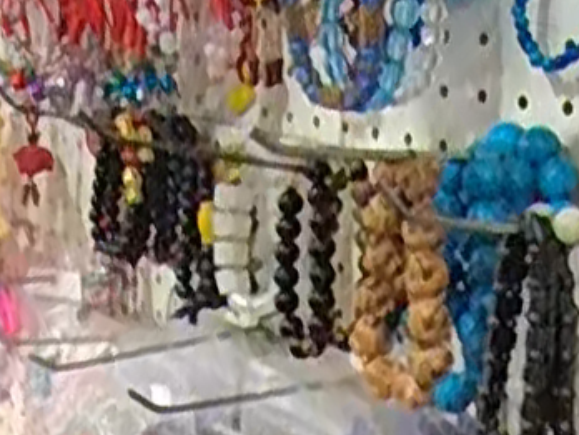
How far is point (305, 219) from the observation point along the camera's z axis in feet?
1.70

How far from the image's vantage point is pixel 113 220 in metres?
0.68

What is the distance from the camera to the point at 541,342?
0.39m

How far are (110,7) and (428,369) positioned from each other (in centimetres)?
36.9

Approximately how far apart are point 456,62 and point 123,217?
231 millimetres

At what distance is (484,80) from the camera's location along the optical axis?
50.6 cm

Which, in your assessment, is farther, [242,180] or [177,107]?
[177,107]

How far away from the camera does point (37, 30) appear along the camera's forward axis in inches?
28.72

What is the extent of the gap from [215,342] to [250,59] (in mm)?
157

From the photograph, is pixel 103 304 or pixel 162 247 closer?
pixel 162 247

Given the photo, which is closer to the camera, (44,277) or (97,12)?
(97,12)

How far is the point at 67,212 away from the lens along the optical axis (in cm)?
88.5

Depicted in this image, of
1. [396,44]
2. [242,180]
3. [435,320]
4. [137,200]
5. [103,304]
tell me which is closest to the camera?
[396,44]

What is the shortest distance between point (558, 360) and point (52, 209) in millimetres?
564

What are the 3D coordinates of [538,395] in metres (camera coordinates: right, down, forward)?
(0.084, 0.060, 0.390)

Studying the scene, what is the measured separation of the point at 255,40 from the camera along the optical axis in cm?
60.3

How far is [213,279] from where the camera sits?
0.60 metres

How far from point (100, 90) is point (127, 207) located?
3.95 inches

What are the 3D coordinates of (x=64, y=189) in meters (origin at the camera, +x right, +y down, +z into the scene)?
(-0.167, -0.021, 0.864)

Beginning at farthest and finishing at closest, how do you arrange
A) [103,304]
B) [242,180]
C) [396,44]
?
[103,304] → [242,180] → [396,44]

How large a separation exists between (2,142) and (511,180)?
60.0cm

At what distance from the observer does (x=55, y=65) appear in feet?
2.27

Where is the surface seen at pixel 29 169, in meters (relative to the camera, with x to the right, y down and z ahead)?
(-0.196, -0.036, 0.875)
